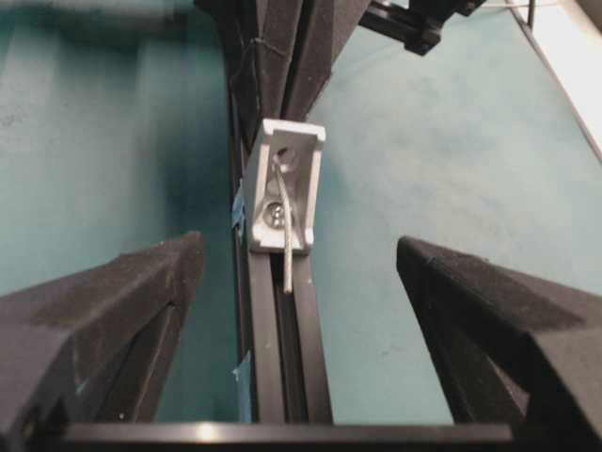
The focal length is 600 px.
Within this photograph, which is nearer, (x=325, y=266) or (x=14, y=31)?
(x=325, y=266)

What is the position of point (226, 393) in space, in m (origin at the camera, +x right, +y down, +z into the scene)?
(-0.020, 0.052, 0.182)

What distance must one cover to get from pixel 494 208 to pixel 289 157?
5.13 inches

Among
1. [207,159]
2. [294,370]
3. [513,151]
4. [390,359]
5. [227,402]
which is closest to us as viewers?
[294,370]

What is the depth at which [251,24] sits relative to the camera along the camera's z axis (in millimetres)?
183

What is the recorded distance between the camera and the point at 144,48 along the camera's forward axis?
0.274 m

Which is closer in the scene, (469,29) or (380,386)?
(380,386)

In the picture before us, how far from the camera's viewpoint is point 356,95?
0.298 meters

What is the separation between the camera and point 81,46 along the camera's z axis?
26.3 cm

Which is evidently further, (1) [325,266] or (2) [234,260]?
(1) [325,266]

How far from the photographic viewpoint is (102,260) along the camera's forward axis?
19.9cm

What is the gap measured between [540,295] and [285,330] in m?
0.076

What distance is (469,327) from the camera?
0.113 metres

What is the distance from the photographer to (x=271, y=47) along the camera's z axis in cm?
17.8

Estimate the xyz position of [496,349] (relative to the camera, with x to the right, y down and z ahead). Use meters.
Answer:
(0.034, 0.021, 0.101)

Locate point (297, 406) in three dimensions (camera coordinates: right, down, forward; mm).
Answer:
(1, 46, 150)

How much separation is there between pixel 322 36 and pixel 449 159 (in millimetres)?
129

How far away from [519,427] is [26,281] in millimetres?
152

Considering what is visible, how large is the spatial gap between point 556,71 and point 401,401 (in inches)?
10.58

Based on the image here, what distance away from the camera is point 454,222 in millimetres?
259

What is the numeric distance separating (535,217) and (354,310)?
0.376ft

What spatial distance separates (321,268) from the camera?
0.223 metres

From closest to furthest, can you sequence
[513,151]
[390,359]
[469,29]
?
[390,359] < [513,151] < [469,29]
